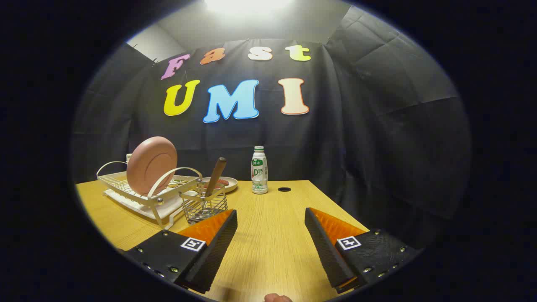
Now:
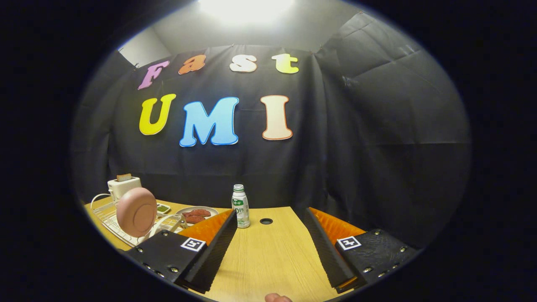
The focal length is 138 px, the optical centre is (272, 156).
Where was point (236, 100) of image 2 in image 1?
[256, 81]
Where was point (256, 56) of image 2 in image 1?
[270, 48]
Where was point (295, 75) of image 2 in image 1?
[308, 62]
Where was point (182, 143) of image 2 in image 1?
[205, 120]
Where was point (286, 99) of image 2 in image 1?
[301, 81]
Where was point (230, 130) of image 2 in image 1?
[252, 106]
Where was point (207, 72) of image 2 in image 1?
[227, 61]
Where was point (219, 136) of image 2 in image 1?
[241, 112]
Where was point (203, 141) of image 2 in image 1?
[226, 117]
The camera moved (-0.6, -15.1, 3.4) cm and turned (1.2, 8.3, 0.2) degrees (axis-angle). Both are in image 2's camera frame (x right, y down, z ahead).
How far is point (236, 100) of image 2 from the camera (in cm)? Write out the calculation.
Same point in image 1: (256, 81)
Lens distortion: too large to triangulate
Depth ~ 69.1 cm
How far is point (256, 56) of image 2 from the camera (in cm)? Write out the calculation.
Same point in image 1: (270, 48)
Lens distortion: too large to triangulate
Depth ~ 73.0 cm
